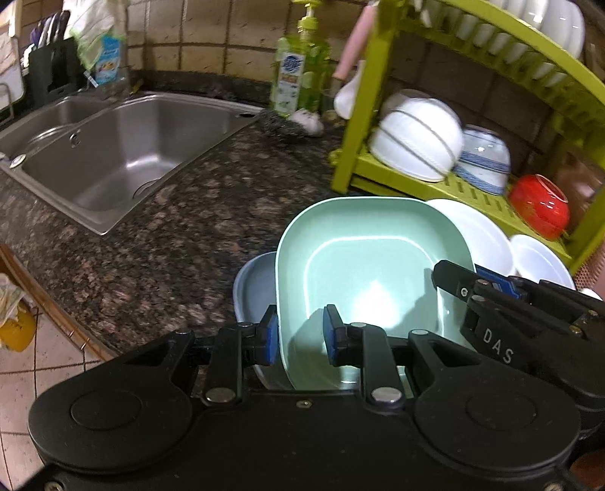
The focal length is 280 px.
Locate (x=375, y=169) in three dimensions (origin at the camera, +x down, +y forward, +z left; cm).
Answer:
(-9.8, 34.7, -9.0)

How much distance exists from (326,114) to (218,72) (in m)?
0.317

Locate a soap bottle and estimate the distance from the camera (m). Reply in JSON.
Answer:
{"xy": [293, 76], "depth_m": 0.473}

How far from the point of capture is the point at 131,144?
0.633 meters

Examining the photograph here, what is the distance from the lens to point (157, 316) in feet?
0.686

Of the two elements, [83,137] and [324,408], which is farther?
[83,137]

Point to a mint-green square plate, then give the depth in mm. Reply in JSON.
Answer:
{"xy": [374, 264], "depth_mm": 189}

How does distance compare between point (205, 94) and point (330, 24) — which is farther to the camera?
point (205, 94)

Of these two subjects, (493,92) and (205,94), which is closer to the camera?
(493,92)

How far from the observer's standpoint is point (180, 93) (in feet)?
2.042

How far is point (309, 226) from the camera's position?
7.21 inches

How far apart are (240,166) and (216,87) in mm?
367

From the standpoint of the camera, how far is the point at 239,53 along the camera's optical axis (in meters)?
0.554

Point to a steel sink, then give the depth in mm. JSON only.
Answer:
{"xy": [113, 150], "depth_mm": 595}

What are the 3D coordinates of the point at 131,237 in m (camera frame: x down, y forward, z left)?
(-0.009, 0.262, 0.186)

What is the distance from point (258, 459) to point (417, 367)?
0.192ft

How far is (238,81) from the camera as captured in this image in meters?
0.591

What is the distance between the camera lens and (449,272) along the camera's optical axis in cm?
15.9

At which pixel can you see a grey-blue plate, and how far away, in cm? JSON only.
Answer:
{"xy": [253, 283], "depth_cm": 21.4}

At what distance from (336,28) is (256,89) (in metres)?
0.240

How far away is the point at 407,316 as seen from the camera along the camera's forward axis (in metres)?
0.173
